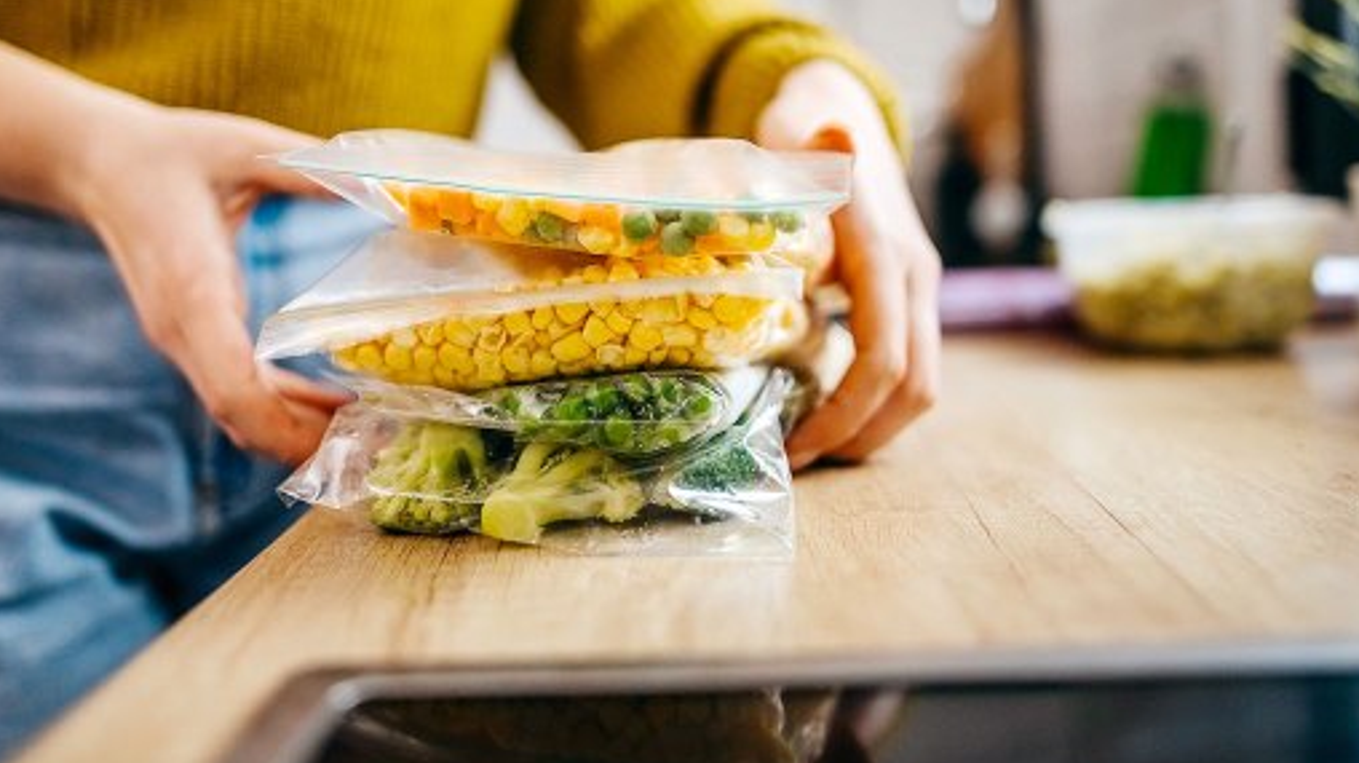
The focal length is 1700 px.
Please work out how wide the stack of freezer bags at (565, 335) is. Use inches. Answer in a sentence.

The estimated width of the stack of freezer bags at (565, 335) is 6.9 inches.

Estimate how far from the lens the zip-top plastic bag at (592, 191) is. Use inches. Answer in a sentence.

Looking through the camera, the zip-top plastic bag at (592, 191) is about 20.8 inches away.

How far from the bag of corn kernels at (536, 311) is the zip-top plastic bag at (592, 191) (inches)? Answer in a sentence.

The straight-line distance between the zip-top plastic bag at (592, 191) and the bag of corn kernels at (536, 311) is 1.7 inches.

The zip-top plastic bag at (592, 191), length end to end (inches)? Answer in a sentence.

The longest measurement of the zip-top plastic bag at (592, 191) is around 7.0 inches.

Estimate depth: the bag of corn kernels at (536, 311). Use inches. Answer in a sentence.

The distance between the lens and the bag of corn kernels at (536, 311) is 21.4 inches.

